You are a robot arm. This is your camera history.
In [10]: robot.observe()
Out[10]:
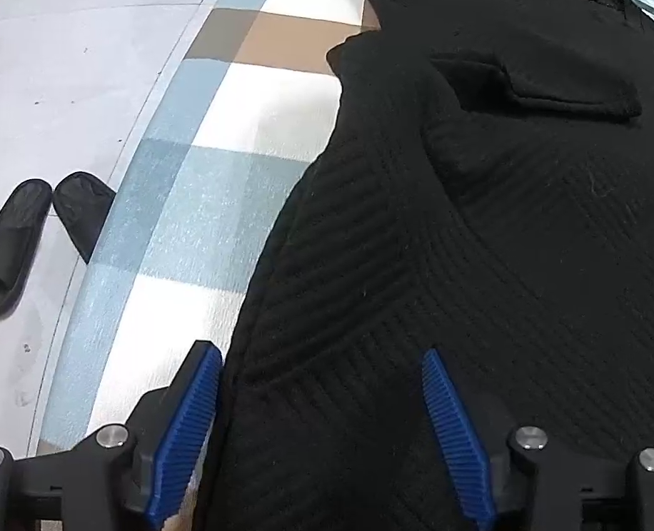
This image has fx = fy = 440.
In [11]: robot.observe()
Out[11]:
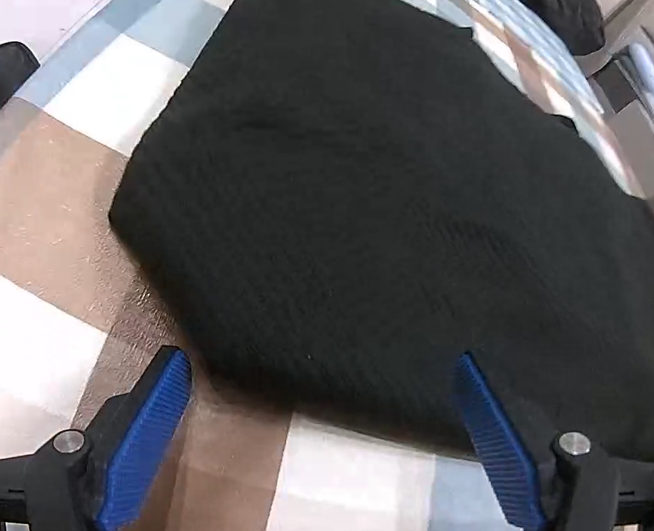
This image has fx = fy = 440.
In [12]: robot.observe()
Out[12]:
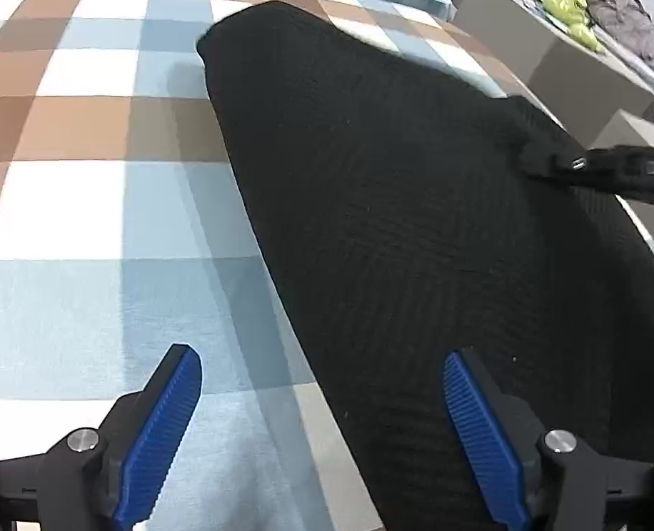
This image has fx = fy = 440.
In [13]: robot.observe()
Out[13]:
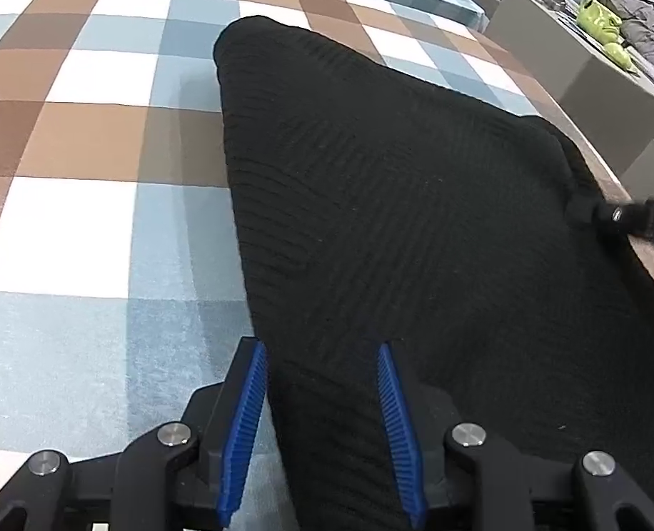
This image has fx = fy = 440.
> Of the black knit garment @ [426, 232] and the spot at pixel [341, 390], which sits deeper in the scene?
black knit garment @ [426, 232]
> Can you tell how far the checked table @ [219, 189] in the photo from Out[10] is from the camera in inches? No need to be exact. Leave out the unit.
8
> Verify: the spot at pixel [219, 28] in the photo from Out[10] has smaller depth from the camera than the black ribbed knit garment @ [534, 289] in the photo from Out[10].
nope
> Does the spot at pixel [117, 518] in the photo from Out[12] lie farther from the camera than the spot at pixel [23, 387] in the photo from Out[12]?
nope
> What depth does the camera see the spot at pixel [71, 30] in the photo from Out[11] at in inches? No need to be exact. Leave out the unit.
33
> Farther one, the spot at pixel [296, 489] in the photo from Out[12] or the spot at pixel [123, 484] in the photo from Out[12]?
spot at pixel [296, 489] in the photo from Out[12]
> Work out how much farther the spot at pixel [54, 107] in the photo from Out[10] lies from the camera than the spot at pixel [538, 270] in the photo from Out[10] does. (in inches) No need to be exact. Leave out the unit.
31
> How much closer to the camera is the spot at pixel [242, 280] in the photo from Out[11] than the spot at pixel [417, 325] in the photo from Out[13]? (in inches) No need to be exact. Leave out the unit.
2
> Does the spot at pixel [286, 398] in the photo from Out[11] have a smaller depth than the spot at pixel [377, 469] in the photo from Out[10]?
nope
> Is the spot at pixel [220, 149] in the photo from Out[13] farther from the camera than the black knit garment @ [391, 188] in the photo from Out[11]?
yep
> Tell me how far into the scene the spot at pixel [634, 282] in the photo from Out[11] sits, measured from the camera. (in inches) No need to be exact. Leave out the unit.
15
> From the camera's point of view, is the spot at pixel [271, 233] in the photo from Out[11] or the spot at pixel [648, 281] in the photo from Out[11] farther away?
spot at pixel [648, 281] in the photo from Out[11]
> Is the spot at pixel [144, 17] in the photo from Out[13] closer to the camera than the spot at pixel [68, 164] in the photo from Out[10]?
yep
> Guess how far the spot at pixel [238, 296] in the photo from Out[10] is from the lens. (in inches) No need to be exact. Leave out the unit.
6
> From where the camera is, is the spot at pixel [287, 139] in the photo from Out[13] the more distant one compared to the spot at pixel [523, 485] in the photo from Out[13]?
yep
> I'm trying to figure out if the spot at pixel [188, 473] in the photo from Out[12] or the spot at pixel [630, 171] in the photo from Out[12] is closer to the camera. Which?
spot at pixel [188, 473] in the photo from Out[12]
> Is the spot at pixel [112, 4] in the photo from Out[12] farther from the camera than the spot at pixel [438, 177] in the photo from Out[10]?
yep
